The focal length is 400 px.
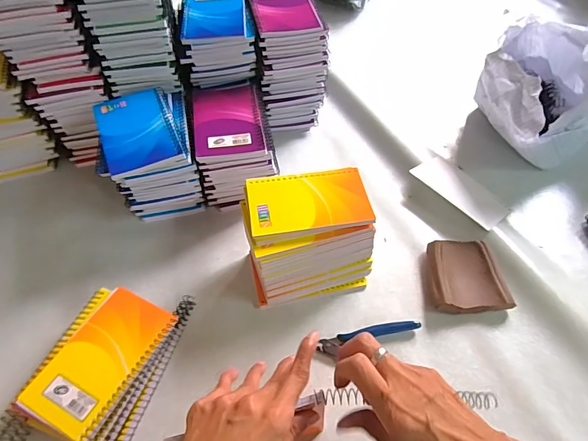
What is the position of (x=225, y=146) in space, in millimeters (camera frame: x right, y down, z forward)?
(-81, -88, 472)

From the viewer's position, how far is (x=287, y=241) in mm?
414

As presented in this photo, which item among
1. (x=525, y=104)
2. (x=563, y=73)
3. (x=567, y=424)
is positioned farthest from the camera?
(x=563, y=73)

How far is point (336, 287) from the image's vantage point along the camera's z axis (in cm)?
47.4

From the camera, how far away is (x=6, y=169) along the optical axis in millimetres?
594

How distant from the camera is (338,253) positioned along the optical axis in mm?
440

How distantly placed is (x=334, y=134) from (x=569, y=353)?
16.69 inches

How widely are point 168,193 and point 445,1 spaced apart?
3.303 feet

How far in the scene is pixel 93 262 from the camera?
1.645 ft

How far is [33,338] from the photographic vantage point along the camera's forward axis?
44.4cm

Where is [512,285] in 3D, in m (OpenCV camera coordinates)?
(0.261, 0.078, 0.472)

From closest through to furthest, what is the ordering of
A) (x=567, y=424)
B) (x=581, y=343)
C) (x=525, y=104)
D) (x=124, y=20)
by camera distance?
(x=567, y=424)
(x=581, y=343)
(x=124, y=20)
(x=525, y=104)

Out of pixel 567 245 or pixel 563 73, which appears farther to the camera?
pixel 563 73

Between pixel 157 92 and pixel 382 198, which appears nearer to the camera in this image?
pixel 157 92

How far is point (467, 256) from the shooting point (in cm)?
48.0

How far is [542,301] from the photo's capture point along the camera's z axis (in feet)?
1.49

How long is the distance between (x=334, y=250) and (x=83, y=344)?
271 mm

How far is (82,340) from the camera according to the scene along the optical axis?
40.1 centimetres

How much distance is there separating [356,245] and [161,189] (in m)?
0.25

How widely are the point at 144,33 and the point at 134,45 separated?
0.02m

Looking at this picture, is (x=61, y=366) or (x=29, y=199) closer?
(x=61, y=366)

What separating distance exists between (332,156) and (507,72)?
0.27m

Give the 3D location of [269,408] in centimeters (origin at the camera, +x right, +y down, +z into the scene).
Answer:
(-1.8, 13.6, 28.8)
